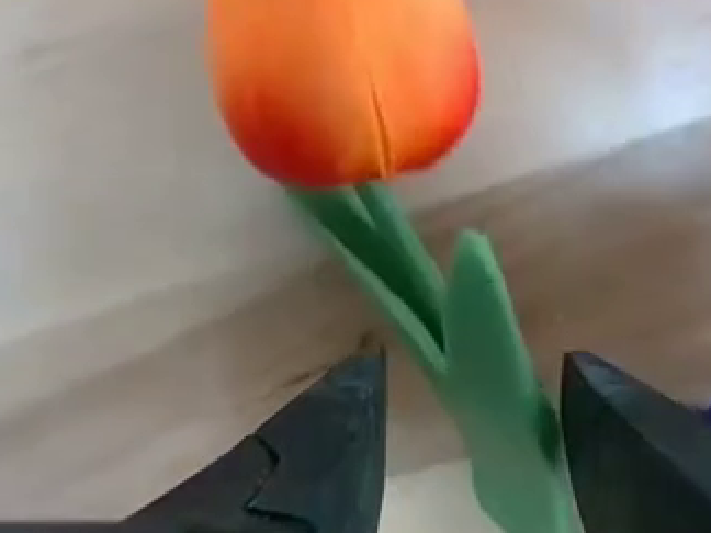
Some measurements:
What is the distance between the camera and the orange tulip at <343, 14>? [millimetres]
79 mm
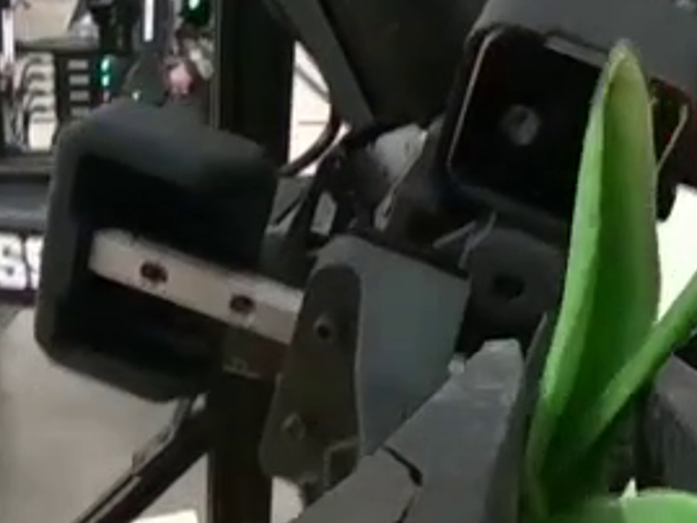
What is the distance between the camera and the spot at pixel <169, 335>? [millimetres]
209 mm
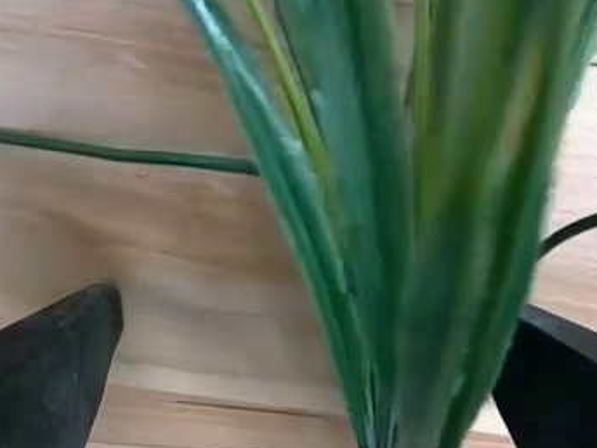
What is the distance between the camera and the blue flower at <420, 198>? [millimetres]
93 mm
